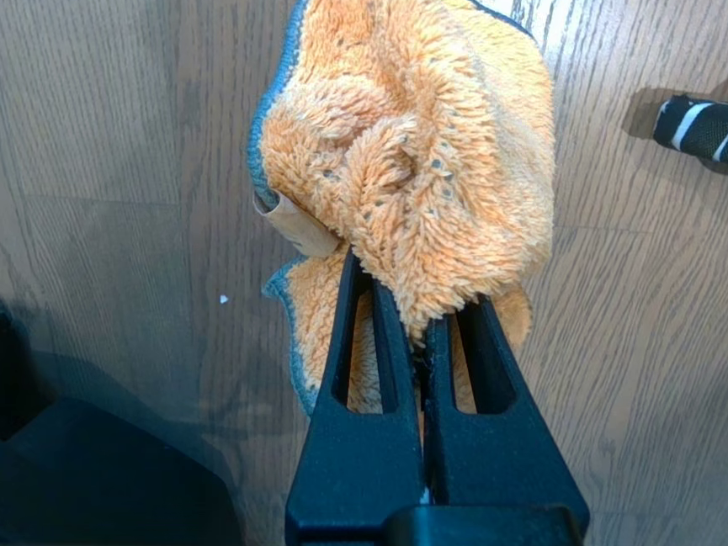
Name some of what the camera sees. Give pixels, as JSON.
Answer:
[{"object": "tag", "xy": [292, 225]}, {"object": "cloth", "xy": [410, 135]}]

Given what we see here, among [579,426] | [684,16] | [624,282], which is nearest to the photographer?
[684,16]

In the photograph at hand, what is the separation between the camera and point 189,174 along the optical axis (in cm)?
41.6

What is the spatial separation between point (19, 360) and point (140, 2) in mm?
331

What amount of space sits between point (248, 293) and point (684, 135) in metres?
0.338

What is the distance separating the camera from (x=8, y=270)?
455 mm

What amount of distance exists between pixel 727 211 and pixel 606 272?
10.1 cm

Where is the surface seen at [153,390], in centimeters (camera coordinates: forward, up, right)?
(50.2, -10.9, -19.6)

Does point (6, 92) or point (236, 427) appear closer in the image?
point (6, 92)

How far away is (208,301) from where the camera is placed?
462 mm

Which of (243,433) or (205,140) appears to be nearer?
(205,140)

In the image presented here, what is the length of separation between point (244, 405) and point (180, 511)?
0.336ft

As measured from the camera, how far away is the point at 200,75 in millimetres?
385

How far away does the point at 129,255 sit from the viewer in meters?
0.446

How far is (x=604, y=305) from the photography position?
1.496 ft

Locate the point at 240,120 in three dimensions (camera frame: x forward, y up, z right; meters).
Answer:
(0.398, 0.113, -0.092)

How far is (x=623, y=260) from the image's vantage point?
17.27 inches

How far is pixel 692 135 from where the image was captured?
331mm
